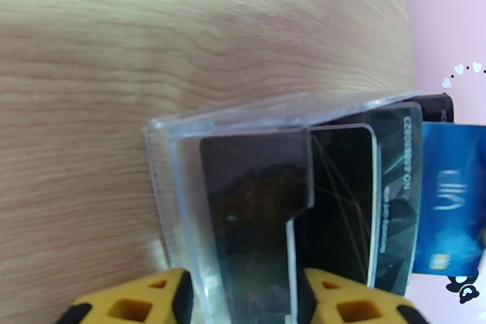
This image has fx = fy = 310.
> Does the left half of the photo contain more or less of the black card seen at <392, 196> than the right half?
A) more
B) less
B)
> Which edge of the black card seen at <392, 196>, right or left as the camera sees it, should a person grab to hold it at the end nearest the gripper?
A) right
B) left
B)
